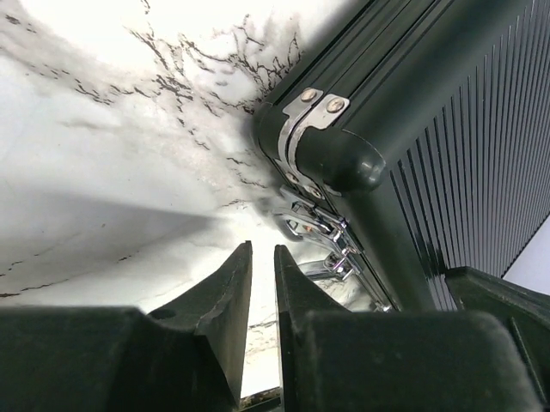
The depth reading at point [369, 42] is 0.126 meters.
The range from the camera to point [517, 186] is 0.218 meters.
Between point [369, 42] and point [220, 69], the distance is 0.057 meters.
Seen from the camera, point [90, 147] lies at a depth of 0.111 meters.
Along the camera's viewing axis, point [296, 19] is 0.137 meters out.
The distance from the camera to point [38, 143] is 0.102 meters.
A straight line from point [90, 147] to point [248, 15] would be 0.074 meters long.
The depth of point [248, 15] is 0.125 meters.
